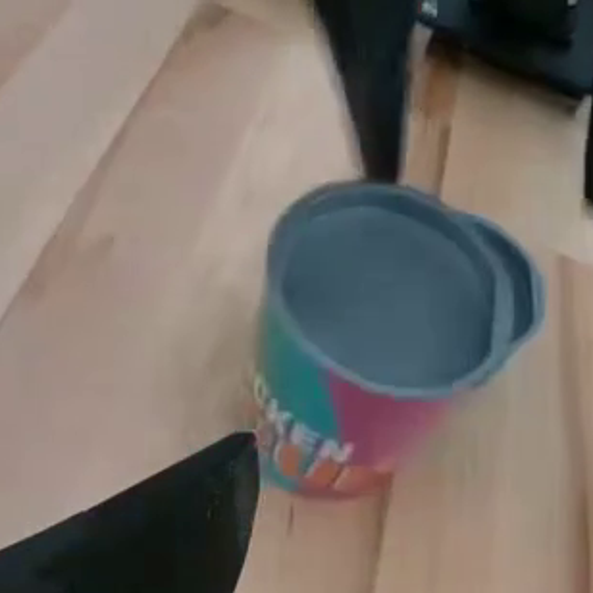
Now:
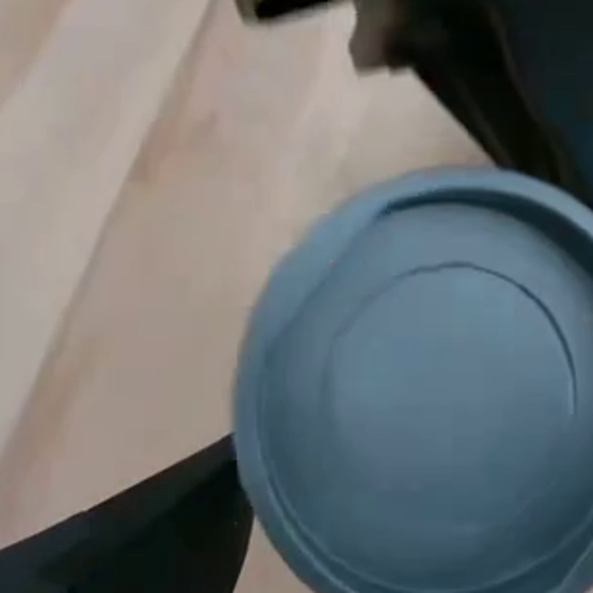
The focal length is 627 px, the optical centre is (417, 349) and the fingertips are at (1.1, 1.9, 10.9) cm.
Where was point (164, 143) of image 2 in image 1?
[62, 256]
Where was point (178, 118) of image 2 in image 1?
[78, 232]
